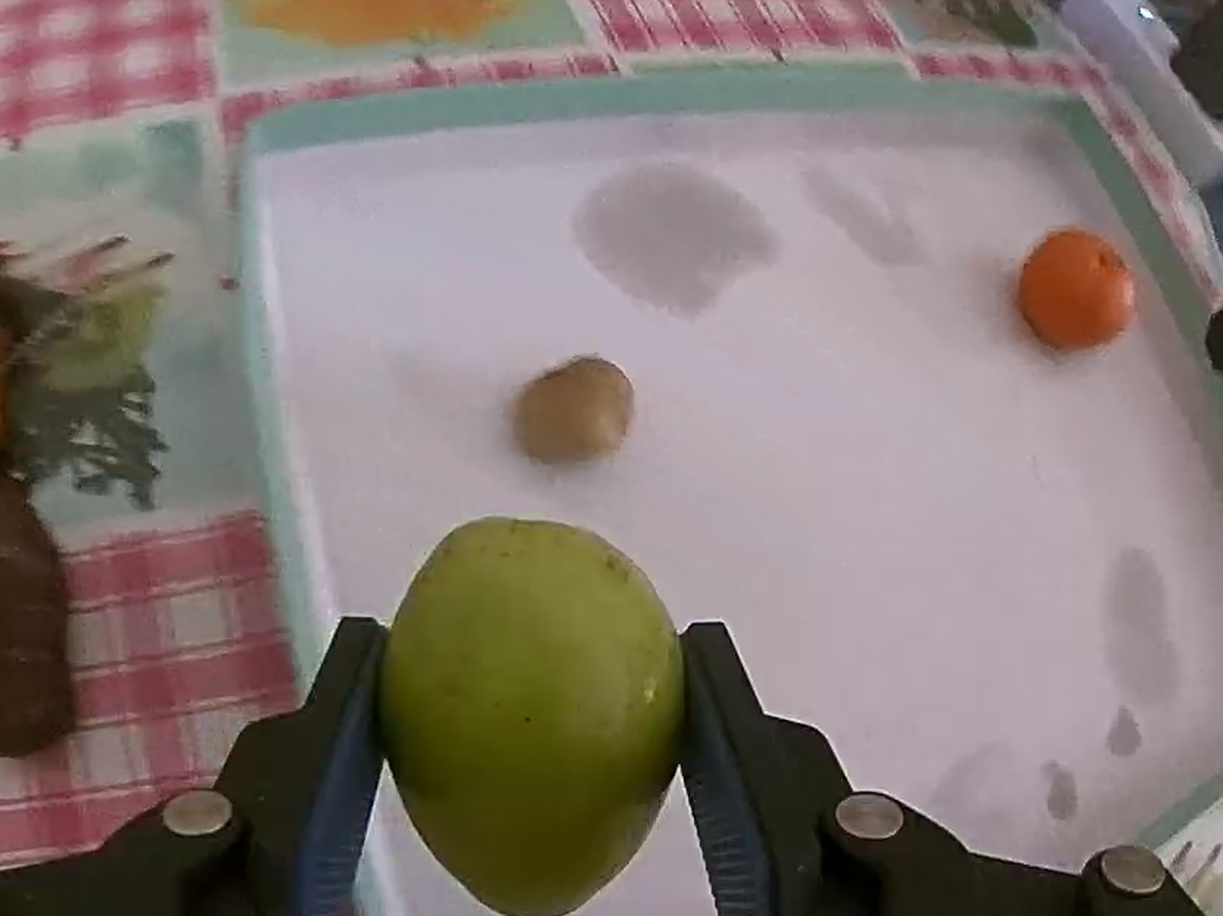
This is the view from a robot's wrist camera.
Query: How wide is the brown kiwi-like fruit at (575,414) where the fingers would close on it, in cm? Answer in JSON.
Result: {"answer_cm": 2.7}
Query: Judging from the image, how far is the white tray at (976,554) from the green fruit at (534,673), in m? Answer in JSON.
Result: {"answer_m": 0.172}
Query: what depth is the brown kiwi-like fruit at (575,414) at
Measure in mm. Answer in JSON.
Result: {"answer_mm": 196}
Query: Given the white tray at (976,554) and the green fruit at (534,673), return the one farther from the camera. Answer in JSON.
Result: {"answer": "white tray"}
